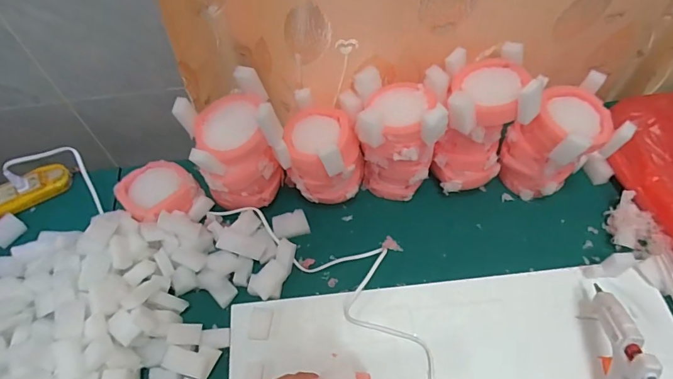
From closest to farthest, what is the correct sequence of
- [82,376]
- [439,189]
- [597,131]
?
[82,376]
[597,131]
[439,189]

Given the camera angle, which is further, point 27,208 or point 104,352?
point 27,208

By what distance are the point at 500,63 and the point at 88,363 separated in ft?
2.134

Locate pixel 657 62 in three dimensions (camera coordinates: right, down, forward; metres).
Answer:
(0.573, -0.226, 0.752)

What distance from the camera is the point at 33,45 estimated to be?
668 millimetres

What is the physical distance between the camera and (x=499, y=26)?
0.567 metres

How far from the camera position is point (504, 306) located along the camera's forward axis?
587mm

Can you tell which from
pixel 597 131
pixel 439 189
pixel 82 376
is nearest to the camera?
pixel 82 376

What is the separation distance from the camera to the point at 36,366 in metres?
0.484

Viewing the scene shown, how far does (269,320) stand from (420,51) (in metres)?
0.430

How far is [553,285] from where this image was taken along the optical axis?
1.954 feet

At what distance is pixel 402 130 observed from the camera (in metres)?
0.542

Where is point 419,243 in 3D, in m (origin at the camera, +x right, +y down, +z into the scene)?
(0.129, 0.083, 0.653)

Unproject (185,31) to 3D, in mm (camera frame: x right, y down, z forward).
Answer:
(-211, -221, 588)

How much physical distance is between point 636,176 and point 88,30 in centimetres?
91.8

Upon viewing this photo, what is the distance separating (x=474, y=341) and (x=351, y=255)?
0.206 meters

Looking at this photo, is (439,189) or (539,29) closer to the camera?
(539,29)

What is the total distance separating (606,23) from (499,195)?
0.928ft

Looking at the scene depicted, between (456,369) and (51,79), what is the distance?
2.597 ft

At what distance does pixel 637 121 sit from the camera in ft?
2.242

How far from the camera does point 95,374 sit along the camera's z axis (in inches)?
19.41

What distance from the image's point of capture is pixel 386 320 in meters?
0.579

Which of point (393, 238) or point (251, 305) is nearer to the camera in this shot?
point (251, 305)
